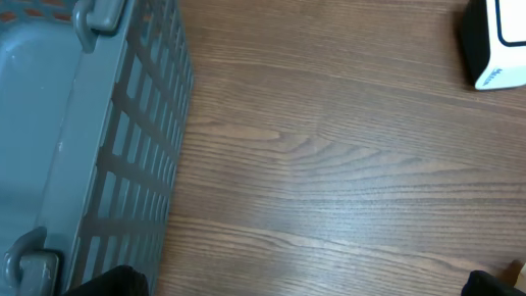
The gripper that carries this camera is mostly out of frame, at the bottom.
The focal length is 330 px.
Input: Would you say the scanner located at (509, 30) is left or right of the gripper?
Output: Right for the scanner located at (509, 30).
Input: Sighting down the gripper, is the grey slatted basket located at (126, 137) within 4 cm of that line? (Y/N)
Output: N
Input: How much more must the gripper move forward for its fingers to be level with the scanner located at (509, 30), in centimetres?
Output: 35.3 cm or so.
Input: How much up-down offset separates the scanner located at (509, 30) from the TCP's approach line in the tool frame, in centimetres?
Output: Jog 4.8 cm up.
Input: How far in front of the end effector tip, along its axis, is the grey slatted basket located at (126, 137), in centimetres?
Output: 11.9 cm.
